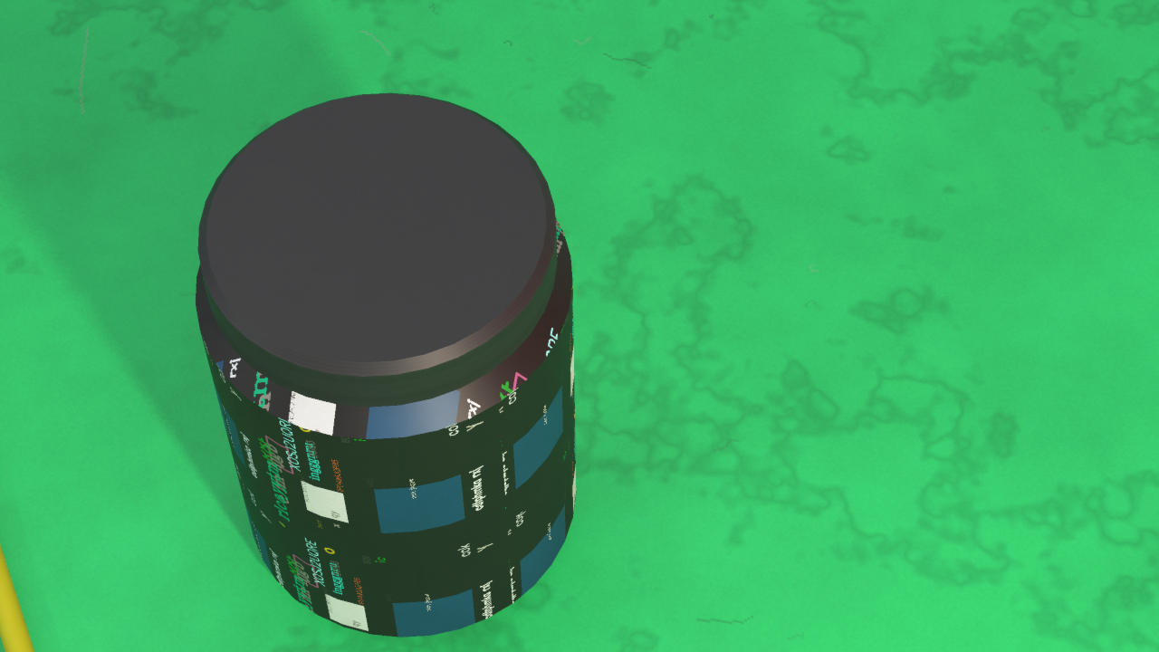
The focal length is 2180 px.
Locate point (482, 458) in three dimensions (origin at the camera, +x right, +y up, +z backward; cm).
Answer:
(-2.1, -2.8, -46.1)

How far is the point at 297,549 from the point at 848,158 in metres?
0.20

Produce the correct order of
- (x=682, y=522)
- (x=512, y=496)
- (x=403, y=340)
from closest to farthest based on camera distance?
(x=403, y=340)
(x=512, y=496)
(x=682, y=522)

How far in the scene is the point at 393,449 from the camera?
448 millimetres

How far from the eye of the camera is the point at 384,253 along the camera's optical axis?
0.45 m

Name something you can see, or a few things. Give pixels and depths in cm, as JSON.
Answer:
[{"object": "jar", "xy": [393, 359], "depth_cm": 43.1}]

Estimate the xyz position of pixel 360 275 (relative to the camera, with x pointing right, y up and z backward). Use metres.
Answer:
(-0.044, 0.010, -0.443)

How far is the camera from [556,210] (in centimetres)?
59.6

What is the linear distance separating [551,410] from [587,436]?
0.264 feet

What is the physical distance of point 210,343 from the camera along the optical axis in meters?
0.46

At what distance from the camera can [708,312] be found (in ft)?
1.89

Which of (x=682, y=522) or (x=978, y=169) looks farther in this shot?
(x=978, y=169)

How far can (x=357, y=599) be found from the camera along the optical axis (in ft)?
1.65

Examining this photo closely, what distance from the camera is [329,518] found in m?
0.47

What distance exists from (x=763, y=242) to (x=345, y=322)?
0.600ft

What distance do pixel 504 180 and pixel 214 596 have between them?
0.14m

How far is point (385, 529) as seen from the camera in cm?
47.4
